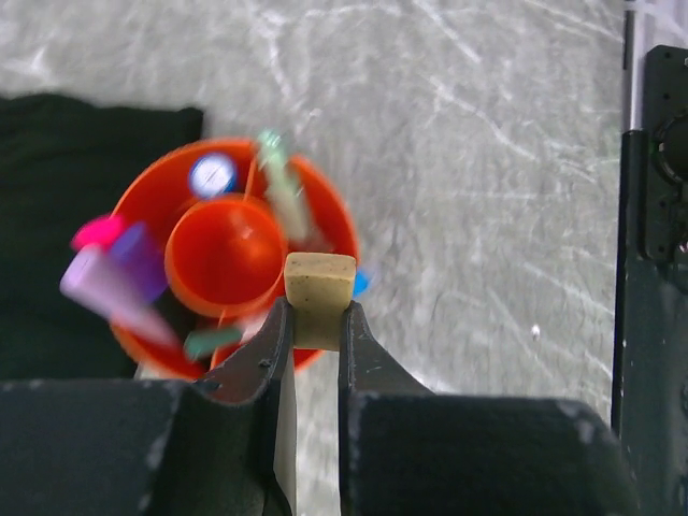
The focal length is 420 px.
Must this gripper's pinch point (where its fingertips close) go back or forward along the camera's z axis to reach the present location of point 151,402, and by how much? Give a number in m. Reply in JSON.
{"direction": "back", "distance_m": 0.116}

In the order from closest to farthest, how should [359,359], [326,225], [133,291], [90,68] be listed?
1. [359,359]
2. [133,291]
3. [326,225]
4. [90,68]

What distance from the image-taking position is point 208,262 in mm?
265

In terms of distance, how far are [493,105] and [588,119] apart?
0.297ft

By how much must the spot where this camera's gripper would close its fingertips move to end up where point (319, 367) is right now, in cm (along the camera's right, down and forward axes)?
(0.1, 0.4, -6.2)

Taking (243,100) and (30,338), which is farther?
(243,100)

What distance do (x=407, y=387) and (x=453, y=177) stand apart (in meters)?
0.313

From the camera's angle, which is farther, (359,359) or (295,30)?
(295,30)

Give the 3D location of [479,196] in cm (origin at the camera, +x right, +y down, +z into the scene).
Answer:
(11.9, -5.6, 36.4)

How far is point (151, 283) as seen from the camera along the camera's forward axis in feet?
0.717

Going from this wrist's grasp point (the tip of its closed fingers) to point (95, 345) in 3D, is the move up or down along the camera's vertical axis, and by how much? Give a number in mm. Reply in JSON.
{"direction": "down", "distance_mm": 43}

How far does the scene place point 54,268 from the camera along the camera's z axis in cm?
30.4

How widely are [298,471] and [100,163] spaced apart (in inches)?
12.40

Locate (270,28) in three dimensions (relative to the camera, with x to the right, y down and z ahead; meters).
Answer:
(-0.062, -0.200, 0.360)

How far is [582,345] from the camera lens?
0.360 metres

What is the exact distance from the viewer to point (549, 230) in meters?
0.367

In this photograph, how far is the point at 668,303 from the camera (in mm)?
367

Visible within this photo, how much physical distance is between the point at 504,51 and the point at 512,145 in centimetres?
8.9

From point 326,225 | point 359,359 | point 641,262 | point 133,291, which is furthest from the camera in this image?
point 641,262

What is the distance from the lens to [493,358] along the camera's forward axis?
352mm

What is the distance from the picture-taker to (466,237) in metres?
0.359

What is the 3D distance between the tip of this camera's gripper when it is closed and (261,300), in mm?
79

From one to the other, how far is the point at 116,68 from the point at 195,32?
0.234 ft

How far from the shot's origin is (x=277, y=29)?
36.0 centimetres

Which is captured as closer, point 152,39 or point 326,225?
point 326,225

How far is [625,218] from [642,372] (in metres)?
0.135

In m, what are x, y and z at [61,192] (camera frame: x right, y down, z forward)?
(-0.207, -0.050, 0.306)
